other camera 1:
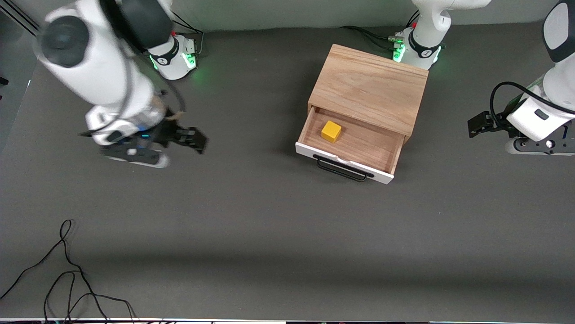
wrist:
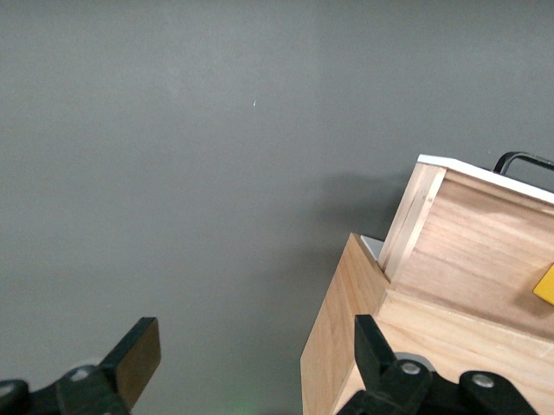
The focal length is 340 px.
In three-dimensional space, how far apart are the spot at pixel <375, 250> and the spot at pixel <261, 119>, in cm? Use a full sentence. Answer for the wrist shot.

Going straight from the spot at pixel <375, 250> to the spot at pixel <261, 119> covers 25.4 cm.

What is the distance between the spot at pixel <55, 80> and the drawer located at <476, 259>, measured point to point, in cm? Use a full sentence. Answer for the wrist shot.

As the crow flies, the spot at pixel <55, 80> to the drawer located at <476, 259> is 62.5 cm.

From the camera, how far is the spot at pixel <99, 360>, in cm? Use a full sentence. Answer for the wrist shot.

The range from the camera to the spot at pixel <99, 360> is 61.8 cm.

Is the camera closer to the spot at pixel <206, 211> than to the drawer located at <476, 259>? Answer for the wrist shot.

nope

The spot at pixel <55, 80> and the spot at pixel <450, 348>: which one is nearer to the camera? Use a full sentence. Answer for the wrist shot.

Of the spot at pixel <450, 348> and the spot at pixel <55, 80>, the one nearer the lens is the spot at pixel <450, 348>.

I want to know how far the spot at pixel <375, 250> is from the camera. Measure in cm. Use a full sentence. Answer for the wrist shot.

The image puts the spot at pixel <375, 250> at a depth of 48.4 cm.

